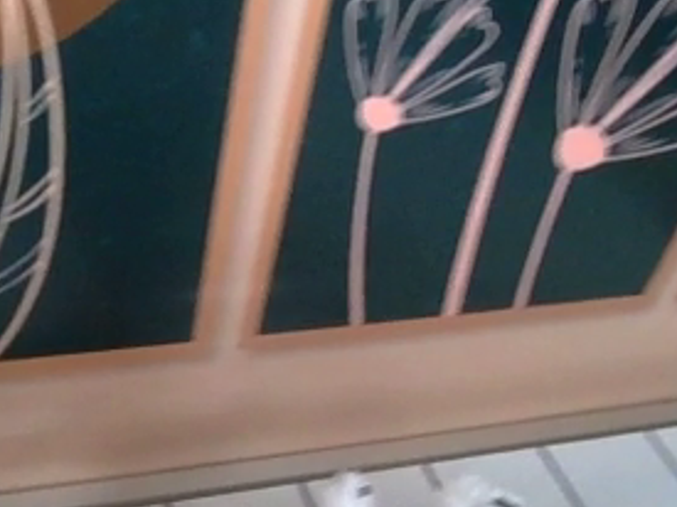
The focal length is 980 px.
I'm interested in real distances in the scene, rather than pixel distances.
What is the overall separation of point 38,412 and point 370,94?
0.949ft

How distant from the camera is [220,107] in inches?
20.53

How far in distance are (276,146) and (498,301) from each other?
0.23 metres

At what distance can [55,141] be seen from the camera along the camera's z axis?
49.5 cm

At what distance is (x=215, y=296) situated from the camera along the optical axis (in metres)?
0.61

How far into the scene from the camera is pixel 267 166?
55.8cm

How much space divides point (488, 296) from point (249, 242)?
19.7cm

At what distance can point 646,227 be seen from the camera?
71.8 centimetres

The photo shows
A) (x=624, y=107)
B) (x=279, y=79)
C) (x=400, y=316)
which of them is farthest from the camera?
(x=400, y=316)

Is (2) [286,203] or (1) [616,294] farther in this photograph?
(1) [616,294]

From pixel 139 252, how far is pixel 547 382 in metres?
0.38

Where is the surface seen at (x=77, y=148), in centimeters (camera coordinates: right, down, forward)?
(-13.7, -5.5, 50.4)

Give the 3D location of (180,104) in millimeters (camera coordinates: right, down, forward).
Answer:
(-83, -78, 511)

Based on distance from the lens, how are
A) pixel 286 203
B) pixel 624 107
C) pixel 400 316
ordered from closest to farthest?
pixel 286 203, pixel 624 107, pixel 400 316

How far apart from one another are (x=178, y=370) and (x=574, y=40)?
0.31 metres

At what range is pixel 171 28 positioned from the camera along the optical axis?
1.581 feet

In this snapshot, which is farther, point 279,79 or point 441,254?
point 441,254

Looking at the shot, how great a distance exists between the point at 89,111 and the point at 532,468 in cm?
44.8

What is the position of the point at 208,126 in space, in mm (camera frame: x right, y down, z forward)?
(-71, -68, 526)

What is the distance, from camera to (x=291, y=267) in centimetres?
61.5

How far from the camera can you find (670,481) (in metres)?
0.78

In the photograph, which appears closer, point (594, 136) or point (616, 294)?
point (594, 136)

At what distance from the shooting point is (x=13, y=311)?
0.55m
